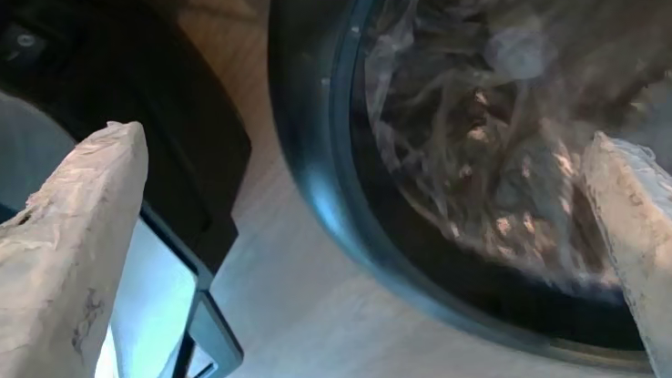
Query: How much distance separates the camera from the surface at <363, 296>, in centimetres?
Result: 80.0cm
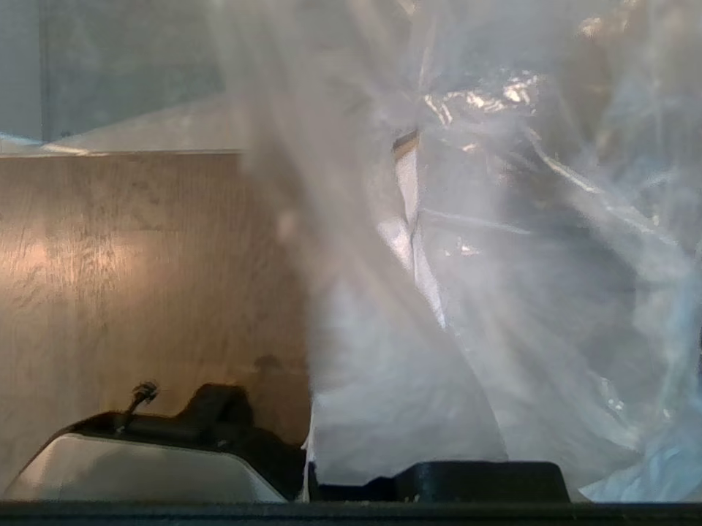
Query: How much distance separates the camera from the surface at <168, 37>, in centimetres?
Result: 78.8cm
